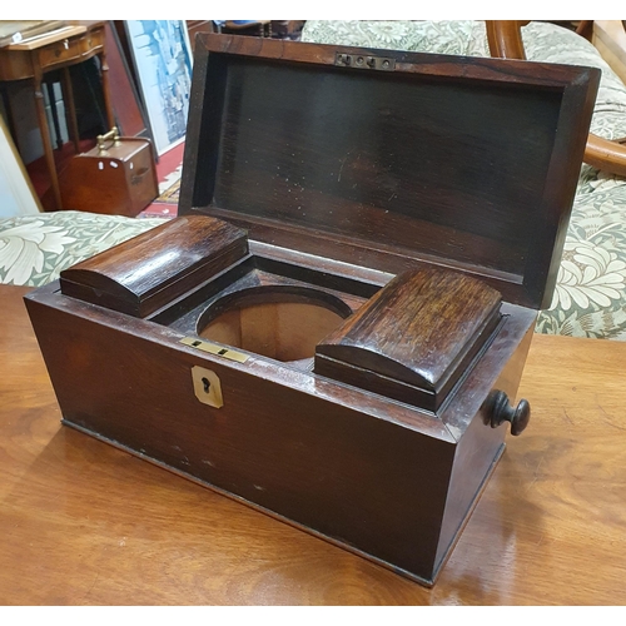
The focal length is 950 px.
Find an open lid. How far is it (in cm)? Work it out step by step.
Position in the image: (389, 154)
Edges: (190, 124), (574, 184)
Apparent span = sqrt((574 - 190)**2 + (184 - 124)**2) = 389 px
True span ~ 27.8 cm
Distance = focal length * true span / apparent span = 950 * 27.8 / 389 = 67.9 cm
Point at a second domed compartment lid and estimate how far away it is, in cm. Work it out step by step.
Position in the image: (412, 336)
Edges: (319, 373), (500, 298)
Apparent span = sqrt((500 - 319)**2 + (373 - 298)**2) = 196 px
True span ~ 11.6 cm
Distance = focal length * true span / apparent span = 950 * 11.6 / 196 = 56.2 cm
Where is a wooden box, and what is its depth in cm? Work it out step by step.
Position in the image: (332, 286)
Edges: (177, 471), (527, 65)
Apparent span = sqrt((527 - 177)**2 + (471 - 65)**2) = 536 px
True span ~ 36.1 cm
Distance = focal length * true span / apparent span = 950 * 36.1 / 536 = 64.0 cm
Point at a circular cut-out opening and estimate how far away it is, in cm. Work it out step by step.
Position in the image: (273, 321)
Edges: (197, 324), (351, 312)
Apparent span = sqrt((351 - 197)**2 + (324 - 312)**2) = 154 px
True span ~ 11.5 cm
Distance = focal length * true span / apparent span = 950 * 11.5 / 154 = 70.9 cm
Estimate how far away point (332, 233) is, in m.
0.710
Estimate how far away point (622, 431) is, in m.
0.679
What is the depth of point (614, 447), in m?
0.666
